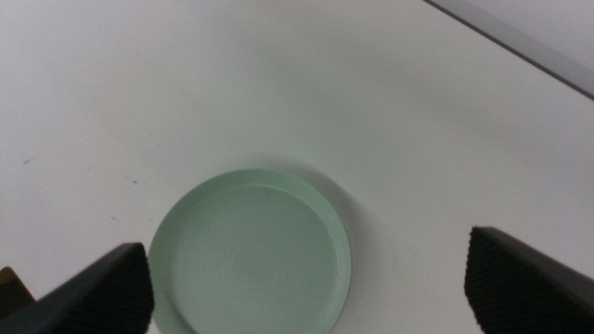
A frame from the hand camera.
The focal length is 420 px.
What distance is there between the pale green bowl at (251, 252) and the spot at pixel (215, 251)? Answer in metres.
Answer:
The distance is about 0.036 metres.
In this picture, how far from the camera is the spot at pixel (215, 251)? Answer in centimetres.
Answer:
The camera is 41.7 centimetres from the spot at pixel (215, 251).
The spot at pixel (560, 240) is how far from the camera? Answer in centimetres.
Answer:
Approximately 40.1 centimetres.
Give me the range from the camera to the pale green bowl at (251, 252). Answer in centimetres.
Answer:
It's roughly 41.2 centimetres from the lens.
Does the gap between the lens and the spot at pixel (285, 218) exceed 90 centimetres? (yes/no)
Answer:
No
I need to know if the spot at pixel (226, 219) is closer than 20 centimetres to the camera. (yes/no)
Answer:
No
